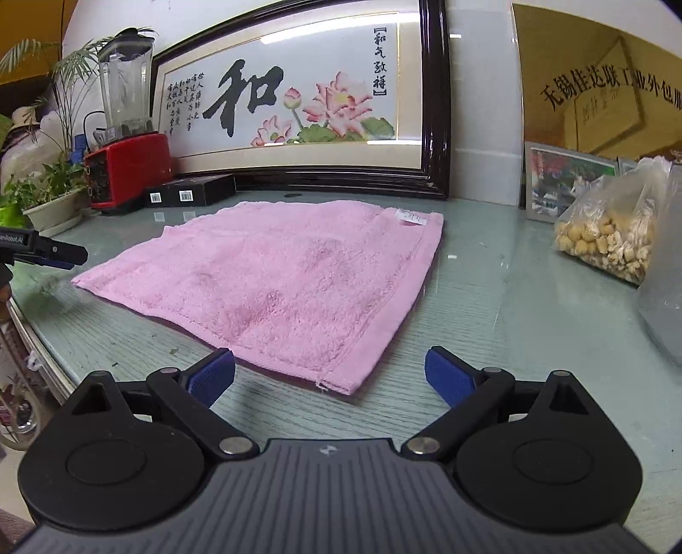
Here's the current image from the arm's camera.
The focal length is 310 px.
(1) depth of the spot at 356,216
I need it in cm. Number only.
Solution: 36.7
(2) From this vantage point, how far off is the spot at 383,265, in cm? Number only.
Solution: 26.0
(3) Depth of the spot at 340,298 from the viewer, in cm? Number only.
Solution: 21.9
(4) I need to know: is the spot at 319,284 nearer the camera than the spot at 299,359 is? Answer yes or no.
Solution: No
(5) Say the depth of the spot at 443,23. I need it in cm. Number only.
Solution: 39.9
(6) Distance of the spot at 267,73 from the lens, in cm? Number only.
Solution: 57.6
